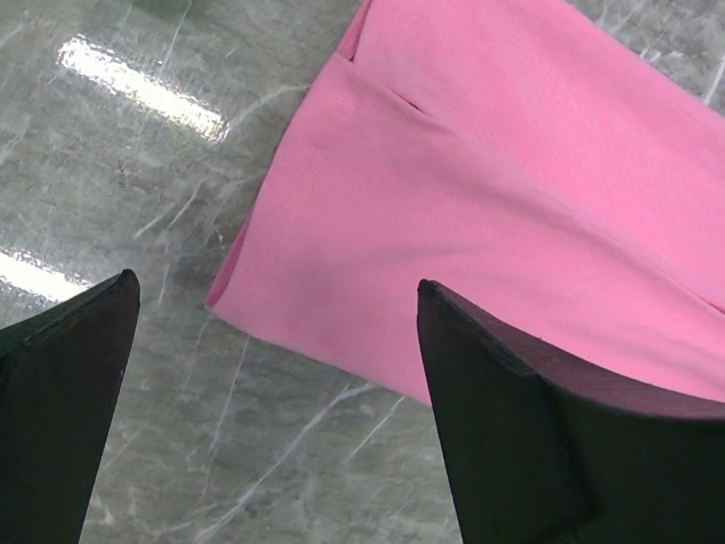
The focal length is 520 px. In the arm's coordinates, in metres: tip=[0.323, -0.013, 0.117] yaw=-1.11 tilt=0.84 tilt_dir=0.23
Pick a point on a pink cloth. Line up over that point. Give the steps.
Pink cloth: at (480, 144)
Where the gripper would land: (233, 251)
Error right in the image ≈ 0.129 m
Error up in the image ≈ 0.053 m
Image right, in the arm's axes = (cos(yaw), sin(yaw)) = (cos(-1.11), sin(-1.11)) = (0.445, -0.896)
Image up, in the arm's axes = (-sin(yaw), cos(yaw)) = (0.896, 0.445)
Move = error right × image right + error up × image up = 0.129 × (0.445, -0.896) + 0.053 × (0.896, 0.445) = (0.105, -0.092) m
Goal = tip + move = (0.323, -0.013) + (0.105, -0.092) = (0.428, -0.105) m
Distance to move = √(0.105² + (-0.092)²) = 0.140 m
Lined up before moving (within 0.02 m)? 0.140 ≥ 0.02, so no
